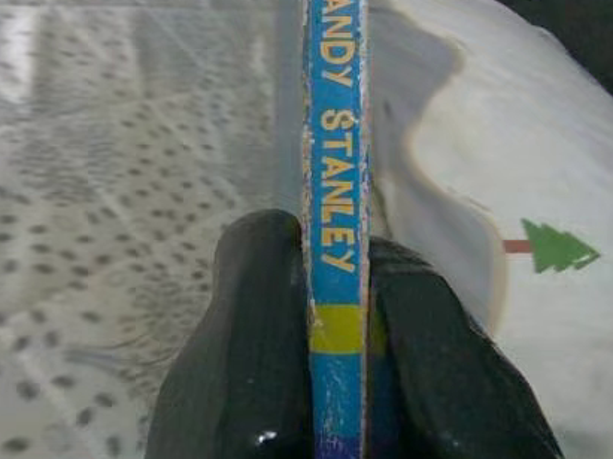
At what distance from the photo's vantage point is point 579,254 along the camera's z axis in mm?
395

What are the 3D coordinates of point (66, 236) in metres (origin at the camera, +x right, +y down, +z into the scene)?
(-0.118, 0.003, 0.295)

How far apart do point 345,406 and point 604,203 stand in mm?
410

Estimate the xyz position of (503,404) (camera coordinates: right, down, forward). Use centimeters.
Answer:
(1.9, 1.7, 6.1)

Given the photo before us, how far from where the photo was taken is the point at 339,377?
0.222ft

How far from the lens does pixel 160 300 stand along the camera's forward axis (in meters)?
0.31

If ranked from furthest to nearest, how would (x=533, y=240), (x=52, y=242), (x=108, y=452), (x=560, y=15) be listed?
(x=560, y=15) → (x=533, y=240) → (x=52, y=242) → (x=108, y=452)

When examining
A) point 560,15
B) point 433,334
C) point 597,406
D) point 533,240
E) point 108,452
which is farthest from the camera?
point 560,15

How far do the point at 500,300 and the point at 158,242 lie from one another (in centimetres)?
21.2

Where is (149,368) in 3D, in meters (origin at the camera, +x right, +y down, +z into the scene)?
(-0.072, 0.064, 0.278)

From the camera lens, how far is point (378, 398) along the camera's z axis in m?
0.07

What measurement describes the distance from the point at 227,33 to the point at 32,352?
0.41 metres

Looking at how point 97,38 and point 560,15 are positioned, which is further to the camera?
point 560,15

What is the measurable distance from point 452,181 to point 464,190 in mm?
12

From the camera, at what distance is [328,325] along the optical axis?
6.9cm

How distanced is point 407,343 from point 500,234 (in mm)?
364

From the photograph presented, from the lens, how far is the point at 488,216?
42.0 cm

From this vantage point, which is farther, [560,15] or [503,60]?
[560,15]

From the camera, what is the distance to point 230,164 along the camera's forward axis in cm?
43.2

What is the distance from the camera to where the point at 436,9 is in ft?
1.95

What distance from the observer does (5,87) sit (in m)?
0.34

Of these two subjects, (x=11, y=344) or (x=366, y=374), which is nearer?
(x=366, y=374)

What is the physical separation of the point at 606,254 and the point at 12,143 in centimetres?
36.1
